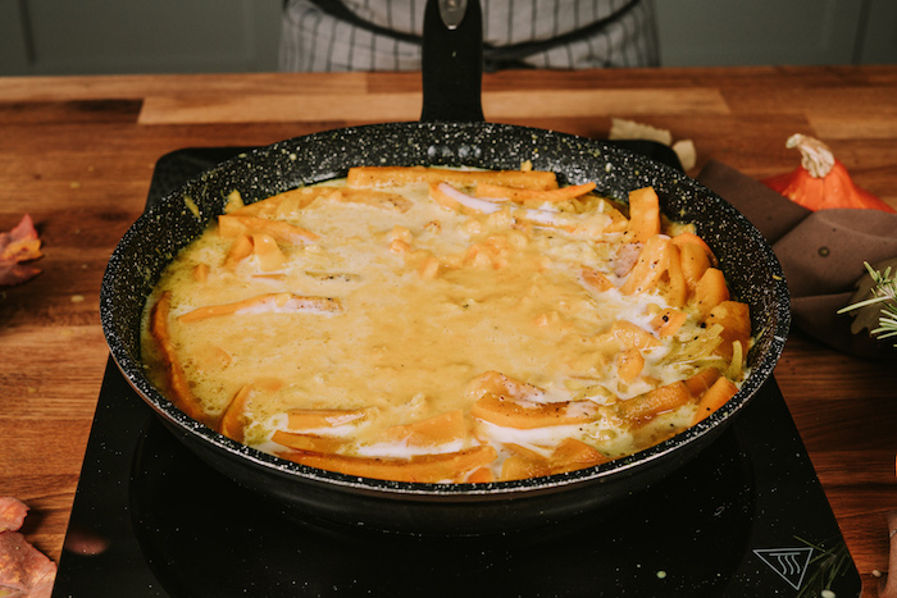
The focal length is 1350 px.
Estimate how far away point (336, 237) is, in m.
0.549
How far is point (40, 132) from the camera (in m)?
0.674
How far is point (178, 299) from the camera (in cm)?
51.4
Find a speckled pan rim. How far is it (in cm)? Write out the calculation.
Location: (469, 154)
Opposite edges: (110, 261), (777, 266)
Size in pixels = √((777 - 110)² + (266 - 261)²) = 667 px
Actual size ≈ 27.5 cm
Distance from the camera = focal length × actual size / size in pixels = 1350 × 27.5 / 667 = 55.7 cm
